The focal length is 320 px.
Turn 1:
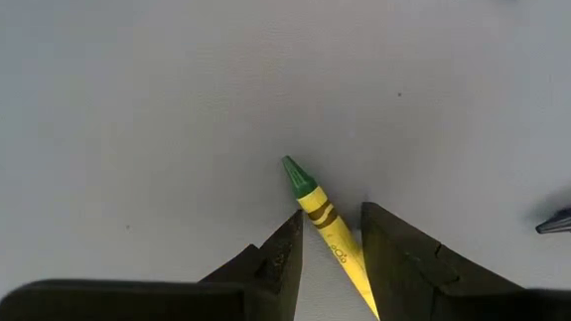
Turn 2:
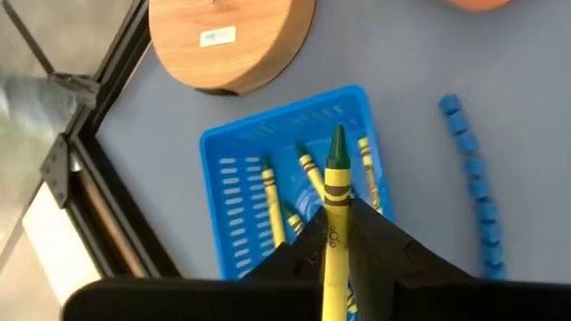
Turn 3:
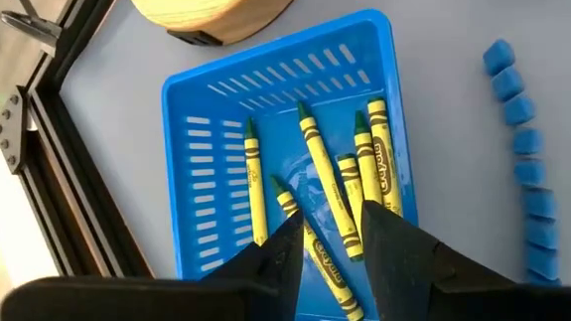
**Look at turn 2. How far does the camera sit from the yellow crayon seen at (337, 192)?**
0.100 m

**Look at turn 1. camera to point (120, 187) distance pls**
0.110 m

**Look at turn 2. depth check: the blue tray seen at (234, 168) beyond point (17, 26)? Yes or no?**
no

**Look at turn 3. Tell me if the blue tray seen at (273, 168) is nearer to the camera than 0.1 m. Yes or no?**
no

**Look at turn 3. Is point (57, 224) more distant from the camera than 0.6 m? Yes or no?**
no

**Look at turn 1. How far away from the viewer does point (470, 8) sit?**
0.099 m

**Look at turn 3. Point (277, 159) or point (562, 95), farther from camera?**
point (277, 159)

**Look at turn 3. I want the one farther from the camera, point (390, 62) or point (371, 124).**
point (371, 124)

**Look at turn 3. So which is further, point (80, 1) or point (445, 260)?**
point (80, 1)

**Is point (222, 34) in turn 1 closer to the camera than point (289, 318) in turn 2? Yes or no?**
no

